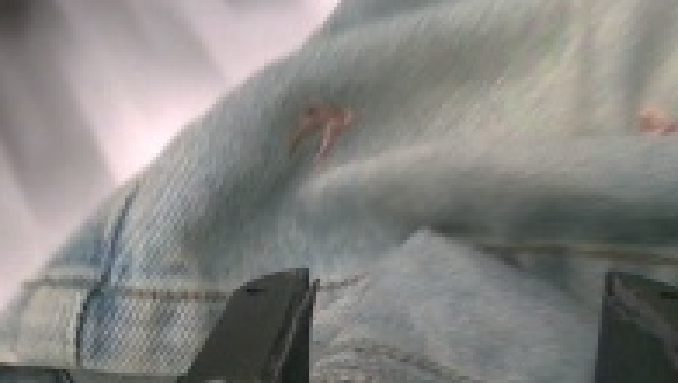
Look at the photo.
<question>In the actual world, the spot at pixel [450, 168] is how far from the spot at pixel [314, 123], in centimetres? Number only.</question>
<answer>3.9</answer>
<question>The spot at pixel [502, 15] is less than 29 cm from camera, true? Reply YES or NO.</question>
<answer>YES</answer>
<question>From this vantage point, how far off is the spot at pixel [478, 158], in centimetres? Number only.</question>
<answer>15.2</answer>
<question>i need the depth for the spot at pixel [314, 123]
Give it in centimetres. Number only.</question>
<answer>18.0</answer>
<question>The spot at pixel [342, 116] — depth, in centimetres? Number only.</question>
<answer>18.2</answer>
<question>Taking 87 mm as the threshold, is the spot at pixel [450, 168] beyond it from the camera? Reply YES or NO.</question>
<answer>YES</answer>
